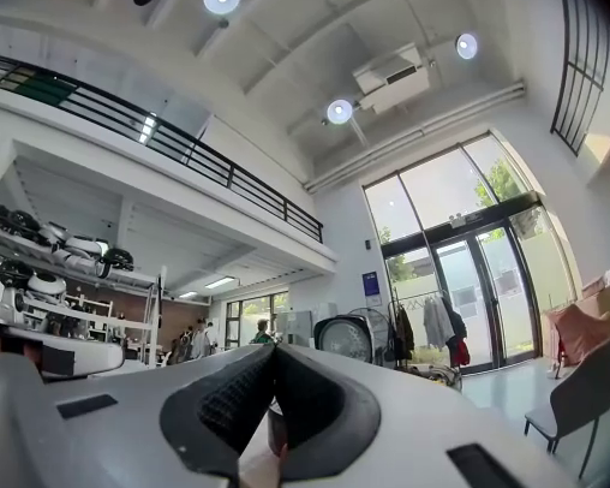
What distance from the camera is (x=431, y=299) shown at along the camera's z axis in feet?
8.58

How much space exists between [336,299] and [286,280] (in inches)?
58.56

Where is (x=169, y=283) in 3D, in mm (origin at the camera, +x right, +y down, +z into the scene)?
(-4113, 1164, 4557)

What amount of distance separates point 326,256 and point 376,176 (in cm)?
238.1

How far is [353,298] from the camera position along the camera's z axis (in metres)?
3.53

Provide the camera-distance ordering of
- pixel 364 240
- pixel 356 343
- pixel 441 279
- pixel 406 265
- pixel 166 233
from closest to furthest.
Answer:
pixel 356 343 → pixel 166 233 → pixel 441 279 → pixel 406 265 → pixel 364 240

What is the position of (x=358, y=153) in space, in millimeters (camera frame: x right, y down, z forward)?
(1395, -2306, 4410)

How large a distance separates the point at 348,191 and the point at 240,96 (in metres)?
3.45

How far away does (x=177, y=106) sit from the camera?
277.2 cm

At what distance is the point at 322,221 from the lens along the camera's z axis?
183.24 inches

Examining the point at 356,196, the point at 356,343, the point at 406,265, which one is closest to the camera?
the point at 356,343

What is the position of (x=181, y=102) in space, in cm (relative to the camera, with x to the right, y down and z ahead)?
(-242.6, -302.9, 274.7)

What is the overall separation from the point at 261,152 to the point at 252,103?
1331mm

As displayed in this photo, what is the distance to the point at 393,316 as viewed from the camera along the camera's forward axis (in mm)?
3003

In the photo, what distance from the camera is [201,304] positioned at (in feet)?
19.11

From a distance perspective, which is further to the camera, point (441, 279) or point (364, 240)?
point (364, 240)

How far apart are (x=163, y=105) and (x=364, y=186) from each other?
16.474ft

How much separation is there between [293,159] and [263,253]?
8.828 ft

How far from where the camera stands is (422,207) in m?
3.56

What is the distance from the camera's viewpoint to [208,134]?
268.1cm

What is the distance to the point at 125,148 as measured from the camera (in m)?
1.14

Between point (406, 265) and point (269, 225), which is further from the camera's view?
point (406, 265)
